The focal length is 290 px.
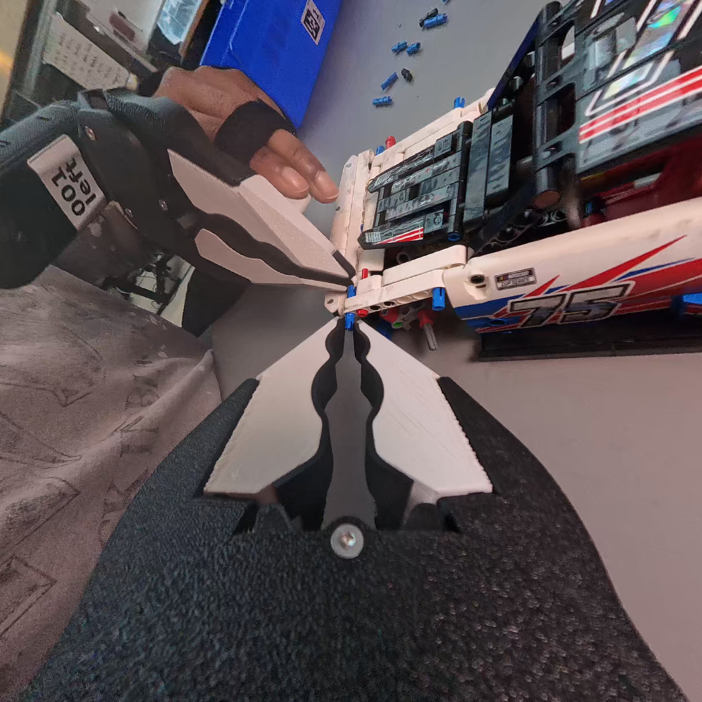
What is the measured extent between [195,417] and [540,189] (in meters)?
0.30

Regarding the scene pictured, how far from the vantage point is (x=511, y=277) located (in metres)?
0.10

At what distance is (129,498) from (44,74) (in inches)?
253.27

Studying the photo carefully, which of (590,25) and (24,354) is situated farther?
(24,354)

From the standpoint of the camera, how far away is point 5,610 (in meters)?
0.16

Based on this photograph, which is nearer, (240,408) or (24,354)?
(240,408)

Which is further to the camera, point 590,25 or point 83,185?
point 83,185

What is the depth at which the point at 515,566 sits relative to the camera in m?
0.05

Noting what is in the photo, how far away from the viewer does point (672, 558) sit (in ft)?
0.29

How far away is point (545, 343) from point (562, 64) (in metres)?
0.09

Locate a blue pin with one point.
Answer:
(349, 319)

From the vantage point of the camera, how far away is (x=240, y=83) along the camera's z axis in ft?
0.57

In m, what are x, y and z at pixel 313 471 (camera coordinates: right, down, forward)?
(-0.009, 0.028, 0.069)

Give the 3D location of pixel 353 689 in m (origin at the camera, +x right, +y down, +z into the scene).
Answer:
(0.000, 0.043, 0.037)

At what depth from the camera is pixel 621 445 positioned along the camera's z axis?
0.10 m

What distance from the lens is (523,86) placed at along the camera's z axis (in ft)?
0.36

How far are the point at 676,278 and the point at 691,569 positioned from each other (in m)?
0.09

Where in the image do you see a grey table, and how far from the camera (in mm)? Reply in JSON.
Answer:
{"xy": [569, 456], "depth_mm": 113}

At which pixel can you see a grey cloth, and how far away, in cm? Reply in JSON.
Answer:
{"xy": [76, 418], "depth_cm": 22.3}

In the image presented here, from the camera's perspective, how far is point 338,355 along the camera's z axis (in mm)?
124

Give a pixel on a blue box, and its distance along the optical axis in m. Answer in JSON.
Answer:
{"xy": [273, 49], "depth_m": 0.342}
